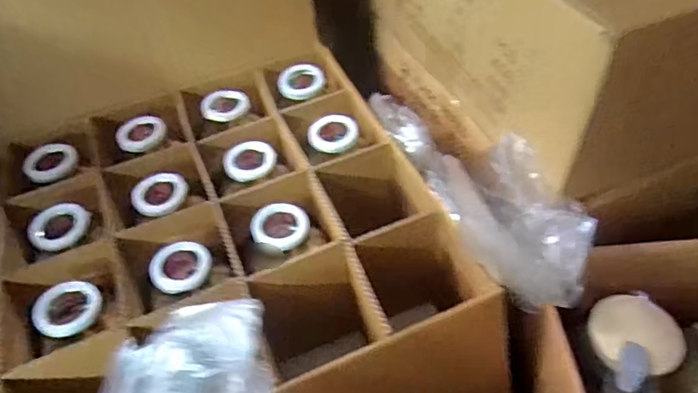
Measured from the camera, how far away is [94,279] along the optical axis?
540 millimetres

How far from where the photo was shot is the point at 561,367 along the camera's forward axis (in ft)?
1.72

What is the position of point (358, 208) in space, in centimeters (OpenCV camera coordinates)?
(1.2, 1.5, 65.7)

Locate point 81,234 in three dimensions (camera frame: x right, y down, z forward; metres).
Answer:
(-0.289, 0.041, 0.588)

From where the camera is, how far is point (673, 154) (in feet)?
1.93

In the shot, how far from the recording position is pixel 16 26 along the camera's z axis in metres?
0.64

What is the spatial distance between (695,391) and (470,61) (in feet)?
1.46

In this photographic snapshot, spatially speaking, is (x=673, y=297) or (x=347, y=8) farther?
(x=347, y=8)

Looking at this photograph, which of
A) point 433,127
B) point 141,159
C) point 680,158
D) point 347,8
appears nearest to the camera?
point 680,158

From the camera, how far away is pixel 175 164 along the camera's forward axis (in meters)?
0.67

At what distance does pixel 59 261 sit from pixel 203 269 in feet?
0.47

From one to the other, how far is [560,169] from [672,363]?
221 mm

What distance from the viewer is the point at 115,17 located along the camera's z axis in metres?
0.68

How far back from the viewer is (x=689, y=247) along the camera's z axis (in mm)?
812

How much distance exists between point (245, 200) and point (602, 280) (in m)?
0.60

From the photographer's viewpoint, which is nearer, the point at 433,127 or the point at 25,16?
the point at 25,16

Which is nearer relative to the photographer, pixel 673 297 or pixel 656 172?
pixel 656 172

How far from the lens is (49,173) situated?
2.114ft

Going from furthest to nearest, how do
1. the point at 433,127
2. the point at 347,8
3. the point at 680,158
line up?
1. the point at 347,8
2. the point at 433,127
3. the point at 680,158

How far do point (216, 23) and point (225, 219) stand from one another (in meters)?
0.29

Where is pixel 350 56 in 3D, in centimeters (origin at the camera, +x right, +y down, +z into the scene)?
(0.3, -30.1, 116.4)

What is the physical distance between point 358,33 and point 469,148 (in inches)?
21.30

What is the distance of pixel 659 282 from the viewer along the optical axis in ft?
2.74
